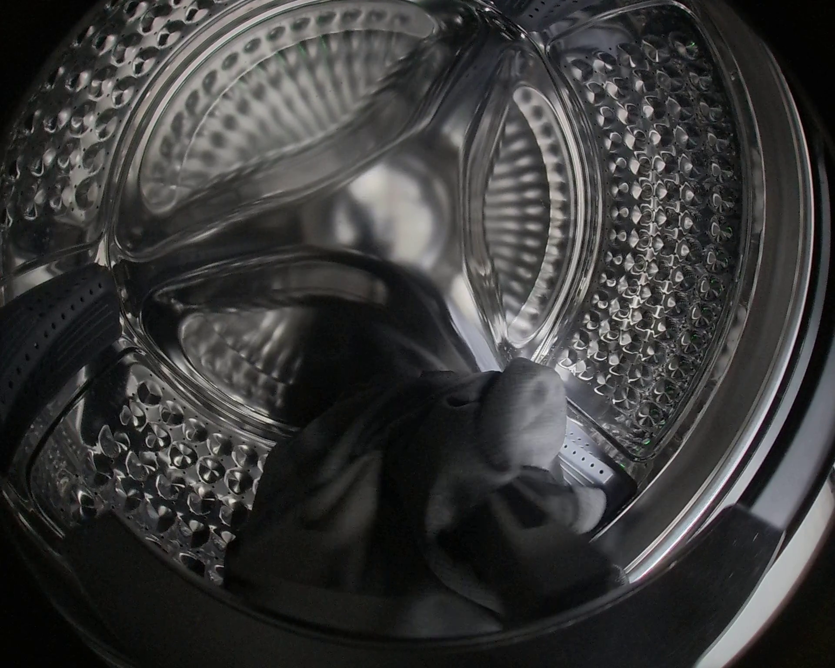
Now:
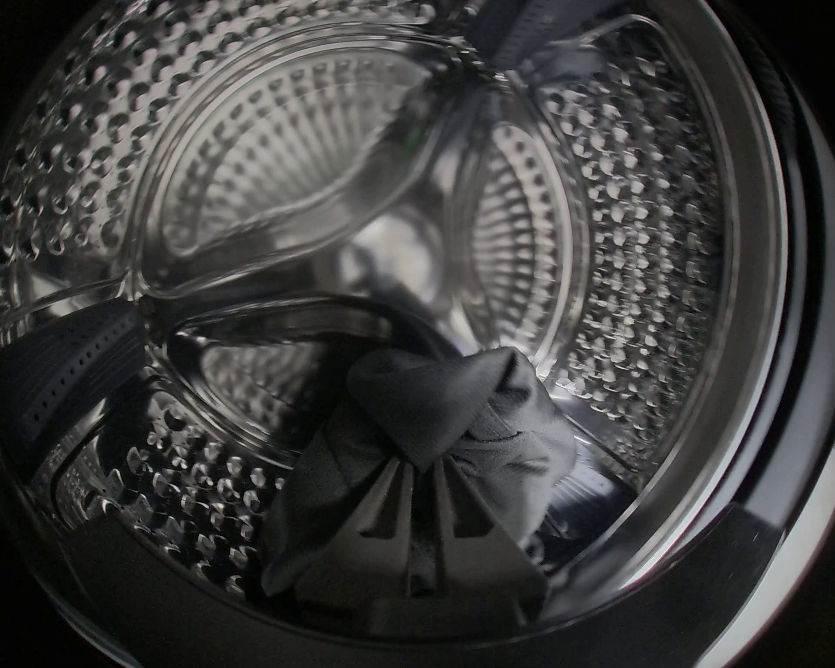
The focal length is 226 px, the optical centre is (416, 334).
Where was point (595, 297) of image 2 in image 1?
[604, 276]
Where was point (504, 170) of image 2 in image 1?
[519, 135]
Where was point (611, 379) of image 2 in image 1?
[615, 362]
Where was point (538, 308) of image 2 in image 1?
[543, 284]
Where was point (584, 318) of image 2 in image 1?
[591, 298]
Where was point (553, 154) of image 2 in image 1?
[572, 123]
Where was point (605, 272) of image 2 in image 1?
[617, 250]
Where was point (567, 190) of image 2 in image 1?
[583, 161]
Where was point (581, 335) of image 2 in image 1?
[587, 315]
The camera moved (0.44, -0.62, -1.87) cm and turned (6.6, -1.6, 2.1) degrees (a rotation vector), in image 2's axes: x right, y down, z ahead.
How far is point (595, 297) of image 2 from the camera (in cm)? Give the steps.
Match in image 1: (604, 276)
Lens distortion: too large to triangulate
Estimated depth ≈ 23.8 cm
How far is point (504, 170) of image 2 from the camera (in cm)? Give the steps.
Match in image 1: (519, 135)
Lens distortion: too large to triangulate
Estimated depth ≈ 21.3 cm
